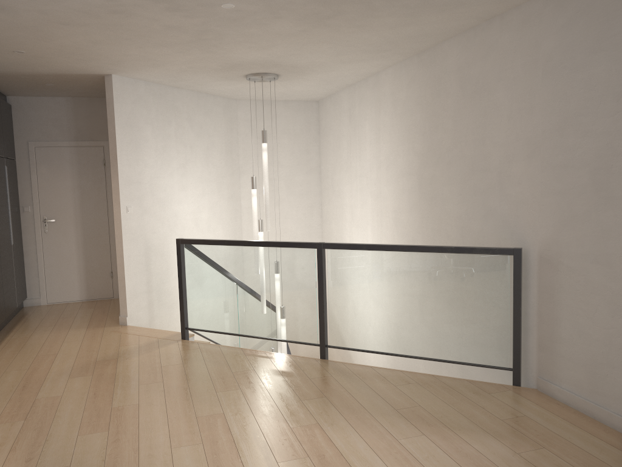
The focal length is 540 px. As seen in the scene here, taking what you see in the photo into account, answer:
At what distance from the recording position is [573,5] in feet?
10.9

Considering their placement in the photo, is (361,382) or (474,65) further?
(474,65)

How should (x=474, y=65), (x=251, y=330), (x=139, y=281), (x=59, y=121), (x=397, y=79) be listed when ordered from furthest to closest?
(x=59, y=121), (x=139, y=281), (x=397, y=79), (x=251, y=330), (x=474, y=65)

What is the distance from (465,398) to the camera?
3.70 metres

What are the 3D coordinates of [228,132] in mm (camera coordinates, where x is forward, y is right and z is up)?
(7491, -1153, 1398)

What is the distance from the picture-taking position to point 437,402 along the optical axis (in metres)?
3.66

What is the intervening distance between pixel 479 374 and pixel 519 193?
5.19 ft

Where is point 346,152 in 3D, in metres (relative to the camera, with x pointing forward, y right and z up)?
(7.07, 0.47, 1.06)

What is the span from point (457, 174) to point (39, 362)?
401cm

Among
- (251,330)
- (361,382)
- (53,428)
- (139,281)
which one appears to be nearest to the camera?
(53,428)

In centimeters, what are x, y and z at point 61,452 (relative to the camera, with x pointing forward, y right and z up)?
(312, -145, -127)

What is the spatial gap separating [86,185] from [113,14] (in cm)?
390

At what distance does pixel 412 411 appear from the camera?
3.52 meters

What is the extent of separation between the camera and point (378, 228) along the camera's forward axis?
6260mm

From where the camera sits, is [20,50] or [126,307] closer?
[20,50]

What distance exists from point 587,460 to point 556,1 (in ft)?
9.03

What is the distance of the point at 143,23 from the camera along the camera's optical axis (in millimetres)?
3929

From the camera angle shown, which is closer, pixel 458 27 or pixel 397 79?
pixel 458 27

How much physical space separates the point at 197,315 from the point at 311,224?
326 cm

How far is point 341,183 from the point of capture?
7.30 metres

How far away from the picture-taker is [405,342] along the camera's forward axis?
428 centimetres

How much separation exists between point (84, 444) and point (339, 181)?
4.91 meters

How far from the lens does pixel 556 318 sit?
3613mm
